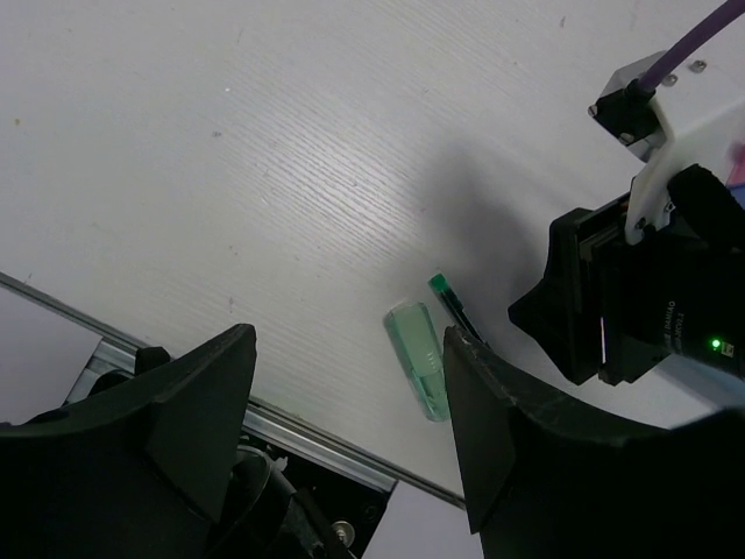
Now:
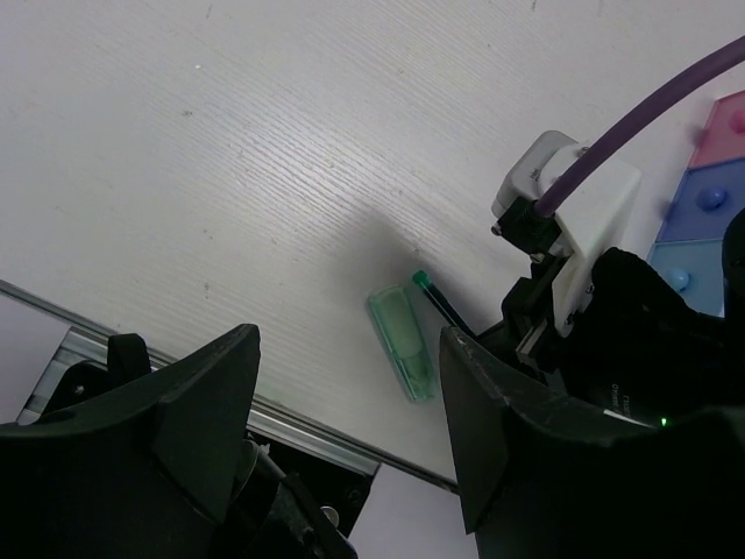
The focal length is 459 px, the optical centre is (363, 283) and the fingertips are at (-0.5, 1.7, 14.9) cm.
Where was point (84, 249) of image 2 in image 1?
[117, 264]
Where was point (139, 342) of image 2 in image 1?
[163, 355]
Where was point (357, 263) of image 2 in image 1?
[378, 280]
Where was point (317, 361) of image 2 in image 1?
[335, 376]
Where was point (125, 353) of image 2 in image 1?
[149, 364]
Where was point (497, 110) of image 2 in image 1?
[523, 128]
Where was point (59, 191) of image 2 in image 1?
[95, 208]
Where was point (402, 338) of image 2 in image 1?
[420, 355]
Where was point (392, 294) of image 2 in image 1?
[412, 312]
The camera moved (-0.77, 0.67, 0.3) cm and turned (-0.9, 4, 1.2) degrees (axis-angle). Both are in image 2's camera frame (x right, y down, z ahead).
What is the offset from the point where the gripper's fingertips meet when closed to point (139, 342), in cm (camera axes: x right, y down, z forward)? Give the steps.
In image 1: (163, 355)
Lens distortion: small
Without the rotation = (163, 355) rotated by (0.9, -4, -1.2) degrees = (126, 355)
Parallax in x = 126 - 139 = -13 px
Pixels from centre = 126 - 363 = -237 px
Depth = (focal length · move right - pixels from centre · move ahead) / parallax = (459 · (-0.77) - (-237) · 0.3) / (-13) = (-353.43 - (-71.1)) / (-13) = -282.33 / (-13) = 21.7 cm
Right of the camera = (x - centre x) · depth / focal length = (139 - 363) · 21.7 / 459 = -10.6 cm
Down from the camera = (y - centre y) · depth / focal length = (342 - 283) · 21.7 / 459 = 2.8 cm
Offset = (right, down, depth) - fingertips = (-10.6, 2.8, 21.7) - (-0.5, 1.7, 14.9) = (-10.1, 1.1, 6.8) cm
Between the fingers? no
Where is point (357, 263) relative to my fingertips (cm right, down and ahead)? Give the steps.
In image 1: (378, 280)
Lens distortion: small
Without the rotation = (378, 280) rotated by (0.9, -4, -1.2) degrees = (346, 273)
Parallax in x = 346 - 357 = -11 px
Pixels from centre = 346 - 363 = -17 px
Depth = (focal length · move right - pixels from centre · move ahead) / parallax = (459 · (-0.77) - (-17) · 0.3) / (-11) = (-353.43 - (-5.1)) / (-11) = -348.33 / (-11) = 31.7 cm
Right of the camera = (x - centre x) · depth / focal length = (357 - 363) · 31.7 / 459 = -0.4 cm
Down from the camera = (y - centre y) · depth / focal length = (263 - 283) · 31.7 / 459 = -1.4 cm
Offset = (right, down, depth) - fingertips = (-0.4, -1.4, 31.7) - (-0.5, 1.7, 14.9) = (0.1, -3.1, 16.8) cm
Between the fingers? no
